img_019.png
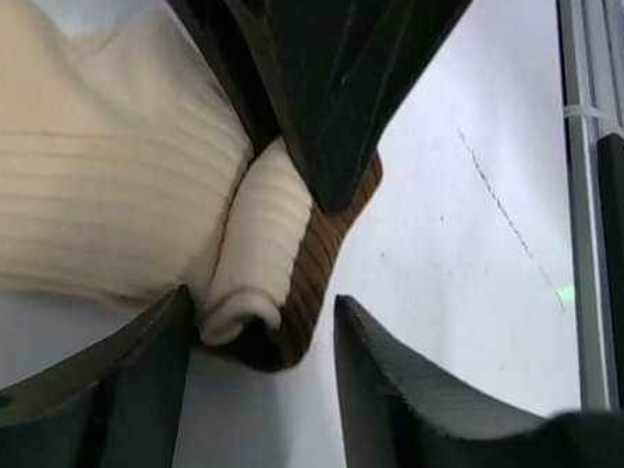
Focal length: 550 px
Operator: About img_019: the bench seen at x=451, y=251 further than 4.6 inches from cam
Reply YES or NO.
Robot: YES.
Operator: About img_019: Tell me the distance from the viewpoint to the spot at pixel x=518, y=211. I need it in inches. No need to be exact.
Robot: 11
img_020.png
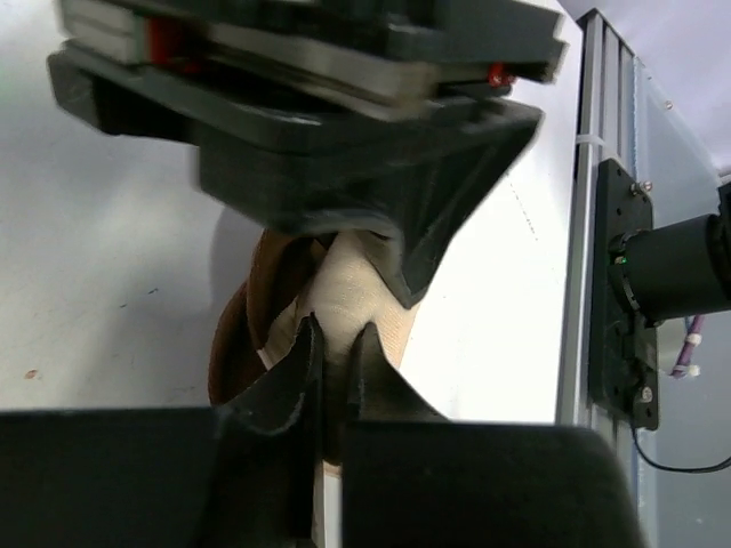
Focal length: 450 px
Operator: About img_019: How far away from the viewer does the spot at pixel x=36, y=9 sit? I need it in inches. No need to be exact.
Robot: 6
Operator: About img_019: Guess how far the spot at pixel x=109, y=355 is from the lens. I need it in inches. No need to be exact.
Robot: 4
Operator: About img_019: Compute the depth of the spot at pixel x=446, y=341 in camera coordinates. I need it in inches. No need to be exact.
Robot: 8
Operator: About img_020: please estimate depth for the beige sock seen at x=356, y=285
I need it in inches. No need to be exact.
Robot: 6
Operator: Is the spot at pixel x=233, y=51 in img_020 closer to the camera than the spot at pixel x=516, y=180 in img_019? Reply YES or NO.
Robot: YES.
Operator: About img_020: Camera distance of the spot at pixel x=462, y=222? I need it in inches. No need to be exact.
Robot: 6
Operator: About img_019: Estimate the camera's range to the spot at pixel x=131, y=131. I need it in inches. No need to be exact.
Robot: 6
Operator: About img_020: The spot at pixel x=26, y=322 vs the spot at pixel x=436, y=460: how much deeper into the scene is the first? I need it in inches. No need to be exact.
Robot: 4
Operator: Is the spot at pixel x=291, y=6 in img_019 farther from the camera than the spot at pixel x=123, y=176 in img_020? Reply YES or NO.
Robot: NO.
